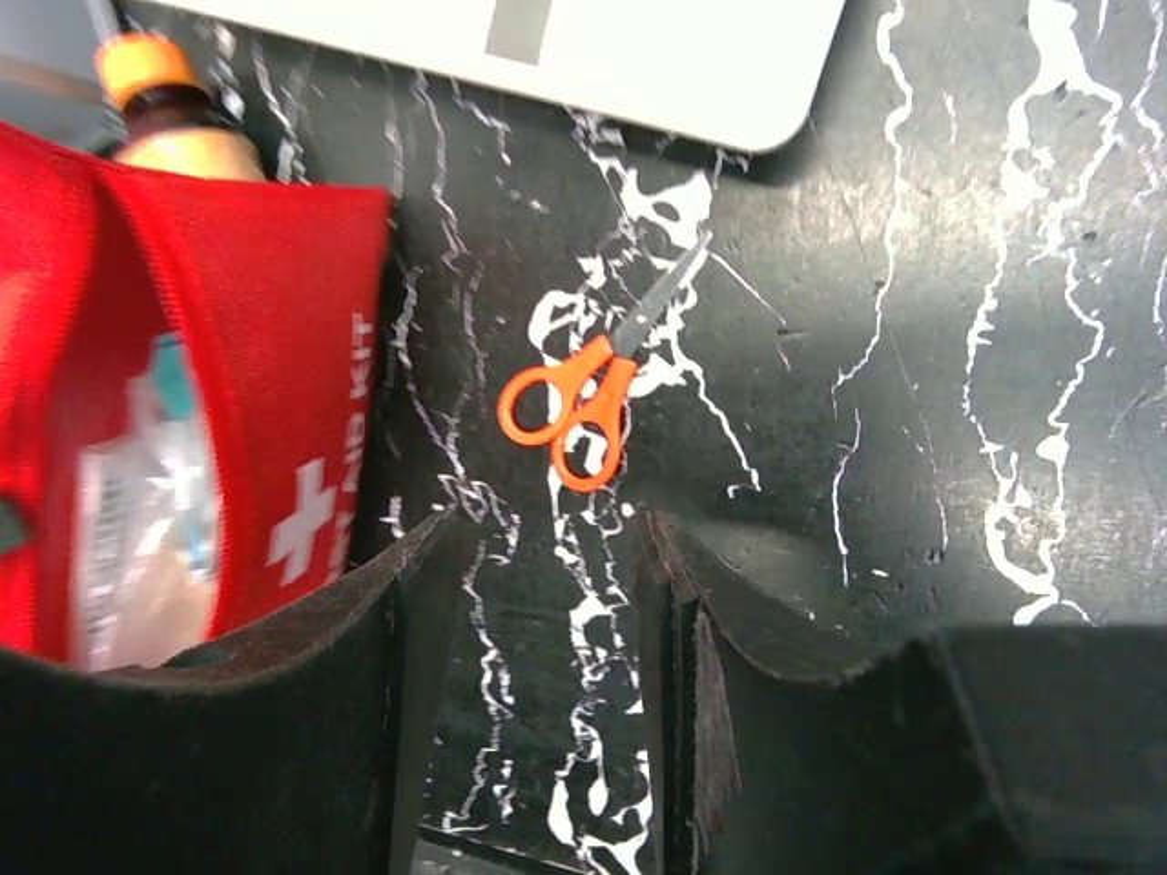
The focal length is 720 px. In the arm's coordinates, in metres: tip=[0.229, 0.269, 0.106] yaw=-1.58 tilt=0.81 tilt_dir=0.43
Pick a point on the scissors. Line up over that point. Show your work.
Scissors: pixel (613, 350)
Where the gripper would land: (662, 455)
Gap right in the image ≈ -0.016 m
Gap up in the image ≈ 0.033 m
Image right, in the arm's axes = (cos(yaw), sin(yaw)) = (cos(-1.58), sin(-1.58)) = (-0.009, -1.000)
Image up, in the arm's axes = (-sin(yaw), cos(yaw)) = (1.000, -0.009)
Move = gap right × image right + gap up × image up = -0.016 × (-0.009, -1.000) + 0.033 × (1.000, -0.009) = (0.033, 0.016) m
New position = tip + move = (0.229, 0.269) + (0.033, 0.016) = (0.262, 0.285) m
Distance to move = √(0.033² + 0.016²) = 0.037 m
Lined up before the move (within 0.02 m)? 0.037 ≥ 0.02, so no
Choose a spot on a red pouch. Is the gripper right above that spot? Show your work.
Red pouch: pixel (119, 256)
Where the gripper would land: (662, 455)
Gap right in the image ≈ -0.089 m
Gap up in the image ≈ 0.055 m
Image right, in the arm's axes = (cos(yaw), sin(yaw)) = (cos(-1.58), sin(-1.58)) = (-0.009, -1.000)
Image up, in the arm's axes = (-sin(yaw), cos(yaw)) = (1.000, -0.009)
Move = gap right × image right + gap up × image up = -0.089 × (-0.009, -1.000) + 0.055 × (1.000, -0.009) = (0.056, 0.089) m
New position = tip + move = (0.229, 0.269) + (0.056, 0.089) = (0.285, 0.358) m
Distance to move = √(0.056² + 0.089²) = 0.105 m
Lined up (within 0.02 m)? 0.105 ≥ 0.02, so no
